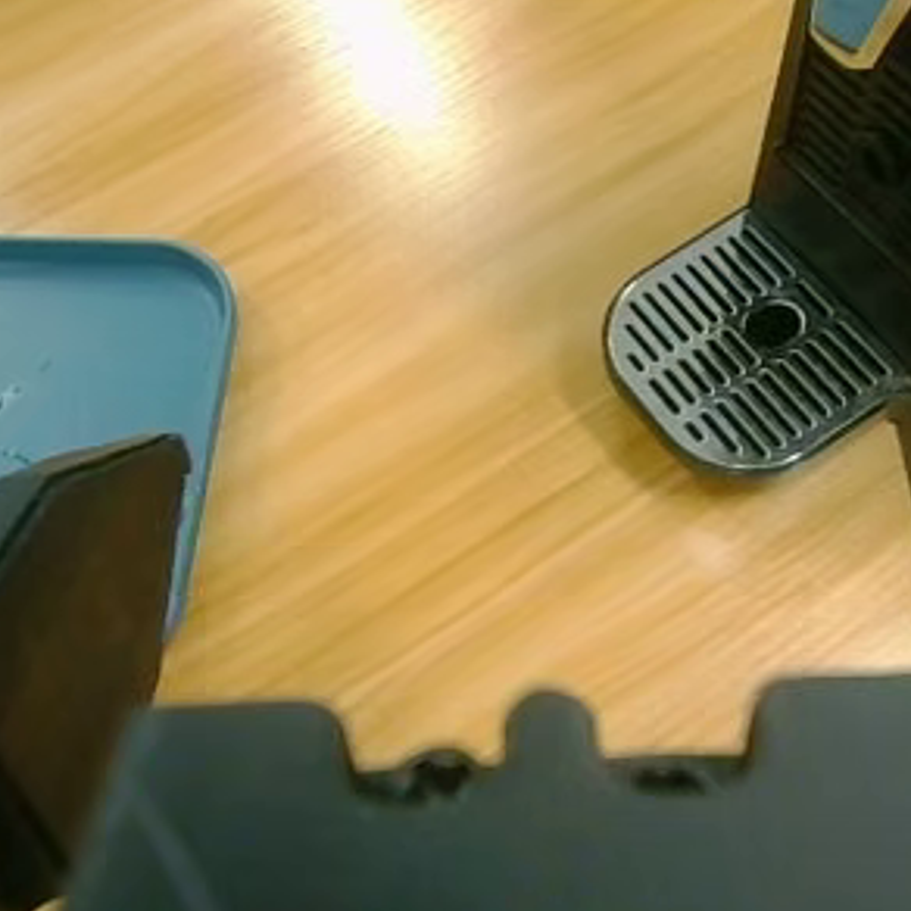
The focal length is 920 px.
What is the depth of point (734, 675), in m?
0.281
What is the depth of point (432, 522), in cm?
30.4
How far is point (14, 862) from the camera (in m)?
0.085
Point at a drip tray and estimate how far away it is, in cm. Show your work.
Position in the image: (744, 360)
Opposite edges: (655, 264), (822, 445)
Size in the image = √((822 − 655)² + (445 − 264)²) = 246 px
Real size ≈ 8.1 cm
Depth = focal length × real size / size in the image = 920 × 8.1 / 246 = 30.3 cm
